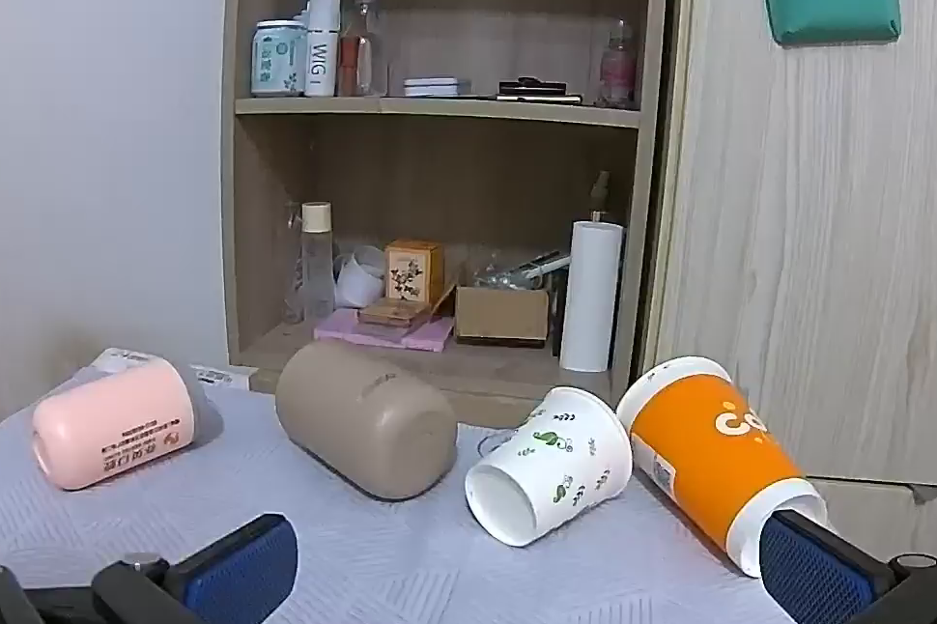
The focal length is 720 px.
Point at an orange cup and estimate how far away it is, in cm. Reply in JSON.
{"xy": [714, 460], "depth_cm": 39.6}
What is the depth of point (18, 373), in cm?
133.8
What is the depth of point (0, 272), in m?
1.255
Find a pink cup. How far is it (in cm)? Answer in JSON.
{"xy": [115, 436], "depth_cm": 38.8}
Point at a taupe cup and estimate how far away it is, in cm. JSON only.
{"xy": [366, 420], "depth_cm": 40.1}
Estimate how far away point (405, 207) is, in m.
1.052
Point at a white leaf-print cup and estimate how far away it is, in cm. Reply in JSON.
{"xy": [550, 465], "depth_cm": 38.5}
